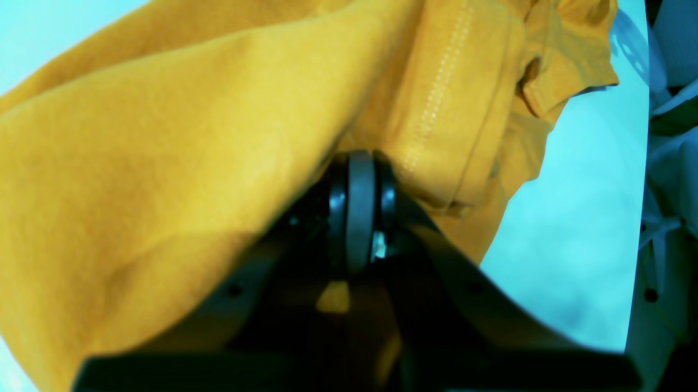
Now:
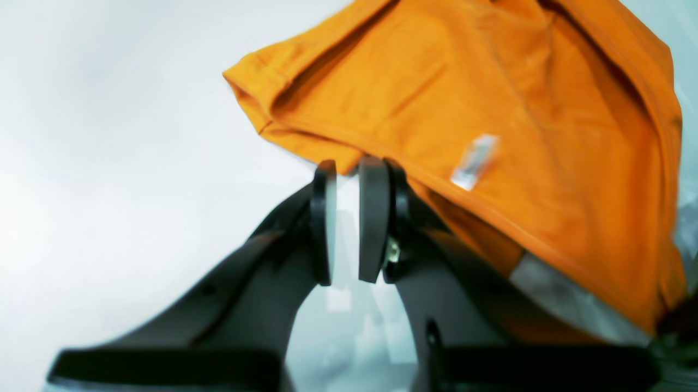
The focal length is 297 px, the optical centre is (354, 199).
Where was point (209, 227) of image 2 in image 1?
out of view
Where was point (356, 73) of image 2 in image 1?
out of view
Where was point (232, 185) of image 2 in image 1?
out of view
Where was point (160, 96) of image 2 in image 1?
out of view
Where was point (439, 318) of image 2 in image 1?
on the gripper
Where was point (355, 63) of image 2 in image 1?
out of view
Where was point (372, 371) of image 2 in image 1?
out of view
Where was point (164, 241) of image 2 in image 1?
out of view
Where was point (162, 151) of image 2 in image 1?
out of view
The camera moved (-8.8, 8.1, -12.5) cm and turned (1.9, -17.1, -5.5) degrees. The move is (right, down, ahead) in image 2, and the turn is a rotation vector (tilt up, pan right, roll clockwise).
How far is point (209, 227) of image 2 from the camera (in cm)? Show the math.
In image 1: out of view, so can't triangulate
Depth ≈ 17.6 cm
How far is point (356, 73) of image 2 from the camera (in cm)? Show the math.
In image 1: out of view, so can't triangulate
Depth ≈ 19.9 cm
